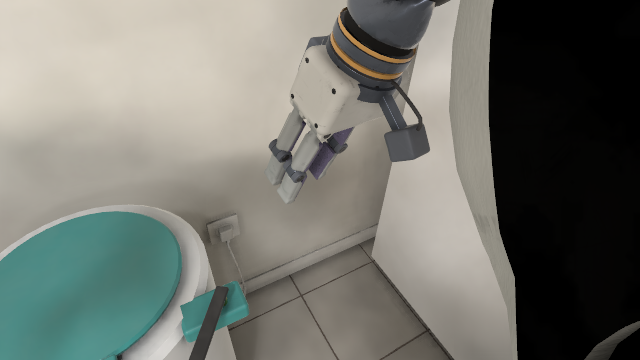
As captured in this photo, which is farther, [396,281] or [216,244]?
[396,281]

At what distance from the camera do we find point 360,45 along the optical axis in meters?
0.24

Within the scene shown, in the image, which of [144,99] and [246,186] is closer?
[144,99]

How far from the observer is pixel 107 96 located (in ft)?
2.05

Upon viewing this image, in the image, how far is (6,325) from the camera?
446mm

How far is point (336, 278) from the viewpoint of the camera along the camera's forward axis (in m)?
1.27

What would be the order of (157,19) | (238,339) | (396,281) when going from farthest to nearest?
1. (396,281)
2. (238,339)
3. (157,19)

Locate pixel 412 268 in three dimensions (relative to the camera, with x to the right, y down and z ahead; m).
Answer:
(0.279, 0.267, 1.071)

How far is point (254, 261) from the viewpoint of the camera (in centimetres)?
113.2

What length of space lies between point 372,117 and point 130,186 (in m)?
0.63

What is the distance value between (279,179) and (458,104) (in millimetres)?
356

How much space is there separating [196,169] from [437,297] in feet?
2.41

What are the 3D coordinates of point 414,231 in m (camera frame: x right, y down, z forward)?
(0.267, 0.146, 1.004)

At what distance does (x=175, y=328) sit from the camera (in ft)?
1.53

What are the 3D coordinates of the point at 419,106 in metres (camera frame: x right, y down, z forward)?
(0.234, -0.173, 0.834)

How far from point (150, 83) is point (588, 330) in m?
0.72

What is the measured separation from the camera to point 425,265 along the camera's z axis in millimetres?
1007

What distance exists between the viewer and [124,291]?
487 mm

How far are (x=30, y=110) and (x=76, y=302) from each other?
0.33 metres

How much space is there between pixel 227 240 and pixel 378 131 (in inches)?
20.91

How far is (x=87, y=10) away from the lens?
53.9cm

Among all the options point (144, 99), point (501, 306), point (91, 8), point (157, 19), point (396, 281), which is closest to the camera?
point (91, 8)

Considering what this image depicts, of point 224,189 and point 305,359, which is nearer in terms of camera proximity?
point 224,189
